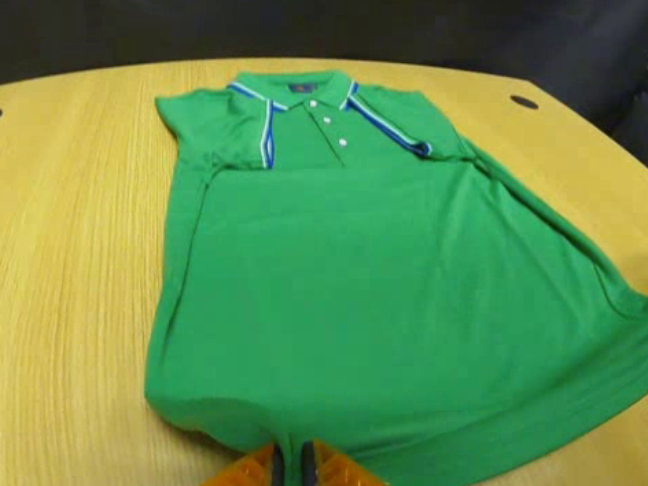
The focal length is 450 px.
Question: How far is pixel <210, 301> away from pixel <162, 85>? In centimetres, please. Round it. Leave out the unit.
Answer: 42

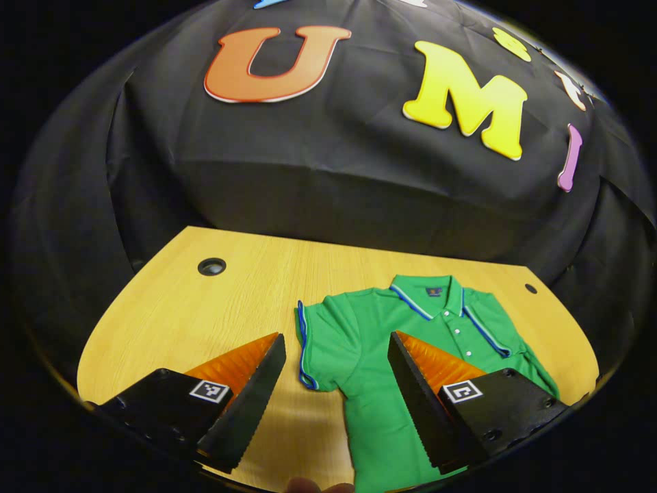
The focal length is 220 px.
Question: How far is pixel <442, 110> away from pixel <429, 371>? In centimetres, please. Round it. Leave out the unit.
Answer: 49

